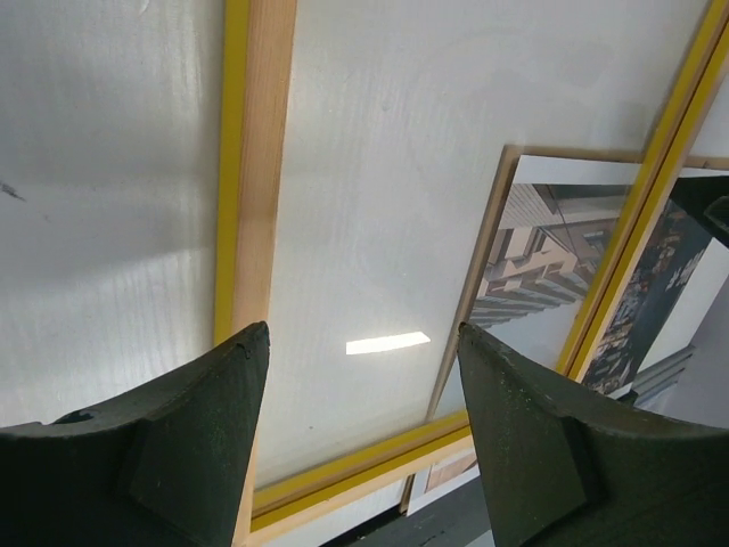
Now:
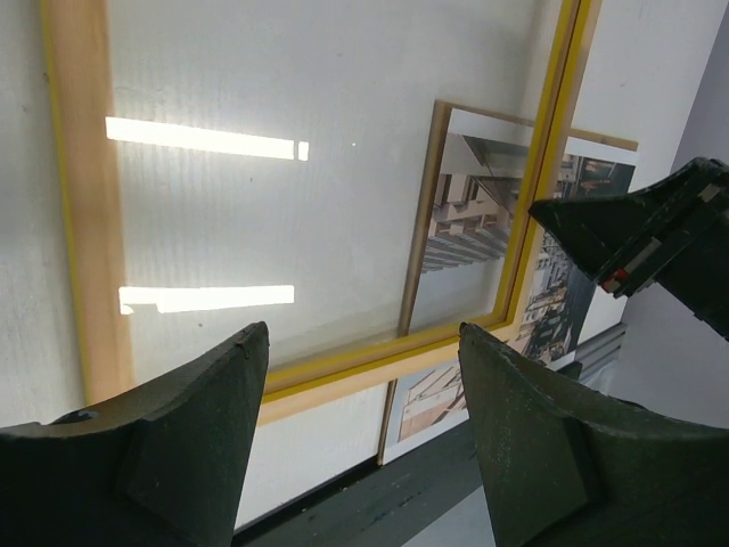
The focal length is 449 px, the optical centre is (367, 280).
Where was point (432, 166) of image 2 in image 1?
[490, 223]
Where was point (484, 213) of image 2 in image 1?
[548, 263]
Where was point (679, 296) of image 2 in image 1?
out of view
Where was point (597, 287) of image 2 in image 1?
[670, 315]
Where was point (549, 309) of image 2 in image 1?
[609, 347]
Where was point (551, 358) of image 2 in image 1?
[604, 392]
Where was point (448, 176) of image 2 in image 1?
[508, 230]
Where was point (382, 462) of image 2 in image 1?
[405, 509]
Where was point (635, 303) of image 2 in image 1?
[710, 324]
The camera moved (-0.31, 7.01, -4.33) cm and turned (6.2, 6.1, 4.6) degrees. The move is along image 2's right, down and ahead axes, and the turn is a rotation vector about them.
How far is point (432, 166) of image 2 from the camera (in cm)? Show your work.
In image 1: (490, 223)
Lens distortion: small
Corrected for the turn = (490, 223) rotated by (-6.2, -6.1, -4.6) degrees = (436, 265)
Parallax in y = 265 - 166 = 99 px
Pixels from centre = 265 - 280 = -15 px
Depth = (focal length · move down - pixels from centre · move ahead) / parallax = (449 · 7.01 - (-15) · (-4.33)) / 99 = (3147.49 - 64.95) / 99 = 3082.54 / 99 = 31.1 cm
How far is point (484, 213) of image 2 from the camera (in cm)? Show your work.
In image 1: (548, 263)
Lens distortion: small
Corrected for the turn = (548, 263) rotated by (-6.2, -6.1, -4.6) degrees = (495, 299)
Parallax in y = 299 - 213 = 86 px
Pixels from centre = 299 - 280 = 19 px
Depth = (focal length · move down - pixels from centre · move ahead) / parallax = (449 · 7.01 - 19 · (-4.33)) / 86 = (3147.49 - (-82.27)) / 86 = 3229.76 / 86 = 37.6 cm
